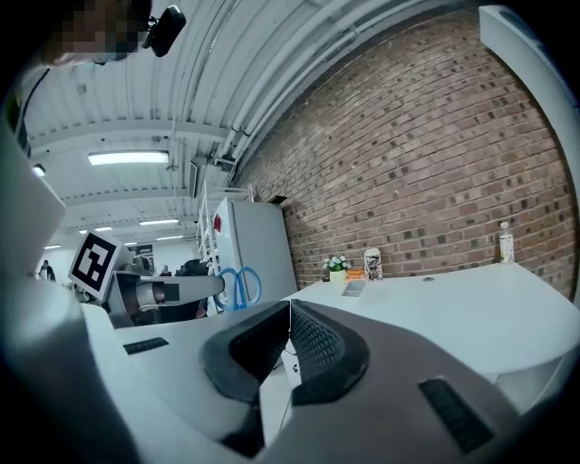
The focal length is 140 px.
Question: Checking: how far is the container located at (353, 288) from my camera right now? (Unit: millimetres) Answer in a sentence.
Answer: The container located at (353, 288) sits 574 millimetres from the camera.

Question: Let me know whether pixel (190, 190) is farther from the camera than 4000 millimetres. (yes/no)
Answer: no

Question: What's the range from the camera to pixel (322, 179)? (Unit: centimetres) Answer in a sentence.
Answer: From the viewpoint of this photo, pixel (322, 179) is 101.1 centimetres away.

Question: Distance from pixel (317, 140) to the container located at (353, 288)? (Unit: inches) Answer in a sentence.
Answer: Measured point to point, the container located at (353, 288) and pixel (317, 140) are 43.5 inches apart.

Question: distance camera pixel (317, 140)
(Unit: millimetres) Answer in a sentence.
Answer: Along the camera's viewing axis, pixel (317, 140) is 989 millimetres out.

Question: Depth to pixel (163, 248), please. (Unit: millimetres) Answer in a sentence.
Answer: The depth of pixel (163, 248) is 3405 millimetres.

